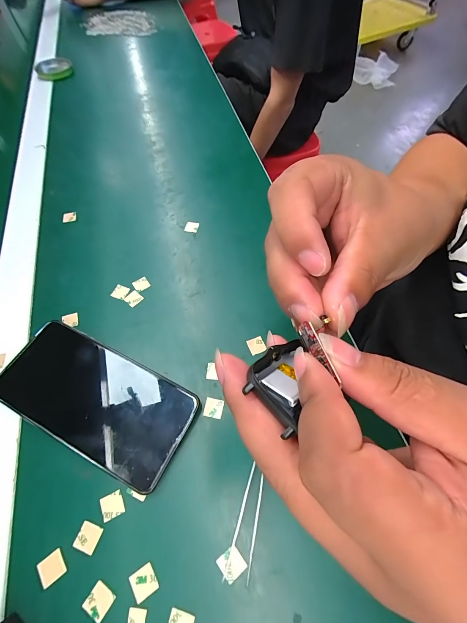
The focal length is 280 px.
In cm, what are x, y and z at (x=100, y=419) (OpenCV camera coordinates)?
(-10.5, 8.5, 22.2)

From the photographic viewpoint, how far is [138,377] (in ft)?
0.786

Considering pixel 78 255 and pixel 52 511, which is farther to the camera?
pixel 78 255

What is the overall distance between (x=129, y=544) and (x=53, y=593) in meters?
0.051

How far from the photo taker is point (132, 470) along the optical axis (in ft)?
0.678

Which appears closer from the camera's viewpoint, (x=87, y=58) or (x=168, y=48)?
(x=168, y=48)

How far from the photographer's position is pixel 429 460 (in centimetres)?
9.6

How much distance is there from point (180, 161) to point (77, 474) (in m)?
0.389

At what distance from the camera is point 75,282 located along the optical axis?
30.2cm

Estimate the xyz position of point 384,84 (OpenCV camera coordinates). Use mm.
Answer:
(1028, -1544, 1920)

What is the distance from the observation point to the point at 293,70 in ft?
2.103

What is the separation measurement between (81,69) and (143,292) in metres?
0.995

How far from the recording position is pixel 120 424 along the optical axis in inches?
8.73

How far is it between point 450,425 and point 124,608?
0.224 m

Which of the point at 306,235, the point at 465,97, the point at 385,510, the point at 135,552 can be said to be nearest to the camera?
the point at 385,510

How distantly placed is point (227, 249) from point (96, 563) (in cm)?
28.8

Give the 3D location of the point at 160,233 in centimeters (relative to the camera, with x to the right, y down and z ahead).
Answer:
(-8.7, -9.4, 34.0)

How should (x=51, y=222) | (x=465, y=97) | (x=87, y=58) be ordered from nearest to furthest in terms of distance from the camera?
(x=465, y=97) → (x=51, y=222) → (x=87, y=58)

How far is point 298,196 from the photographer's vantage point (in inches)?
4.93

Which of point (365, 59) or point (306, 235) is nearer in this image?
point (306, 235)

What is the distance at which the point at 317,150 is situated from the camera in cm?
93.8

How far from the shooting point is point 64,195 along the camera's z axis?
382mm

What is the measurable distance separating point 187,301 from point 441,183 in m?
0.237
